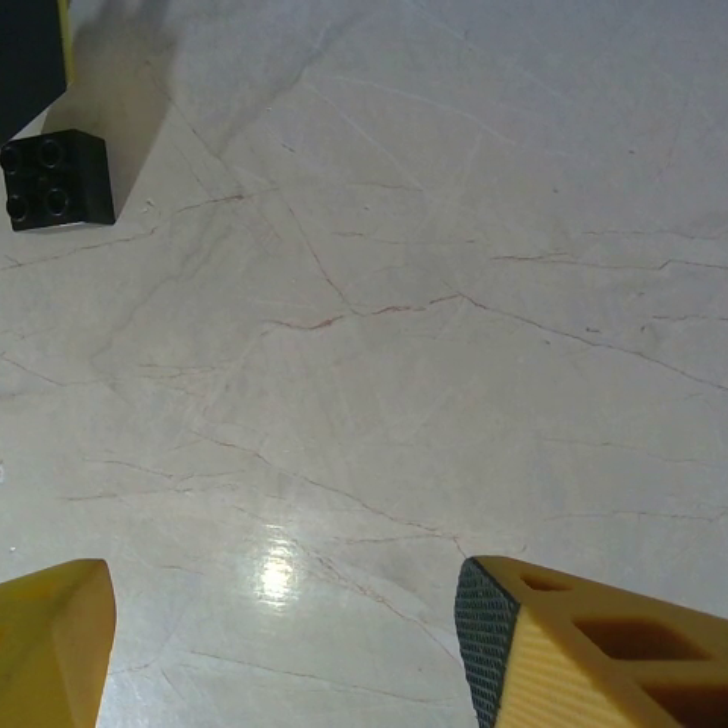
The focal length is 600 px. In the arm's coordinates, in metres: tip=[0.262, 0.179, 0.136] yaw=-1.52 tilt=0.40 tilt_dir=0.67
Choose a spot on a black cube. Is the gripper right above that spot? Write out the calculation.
Black cube: at (56, 173)
Going straight down, the gripper lands at: (367, 416)
Offset right in the image: about -0.104 m
Offset up in the image: about 0.085 m
Image right, in the arm's axes = (cos(yaw), sin(yaw)) = (cos(-1.52), sin(-1.52)) = (0.051, -0.999)
Image up, in the arm's axes = (-sin(yaw), cos(yaw)) = (0.999, 0.051)
Move = offset right * image right + offset up * image up = -0.104 * (0.051, -0.999) + 0.085 * (0.999, 0.051) = (0.080, 0.108) m
Target = tip + move = (0.262, 0.179) + (0.080, 0.108) = (0.342, 0.287) m
Length of the move = sqrt(0.080^2 + 0.108^2) = 0.134 m
Lined up (within 0.02 m)? 0.134 >= 0.02, so no
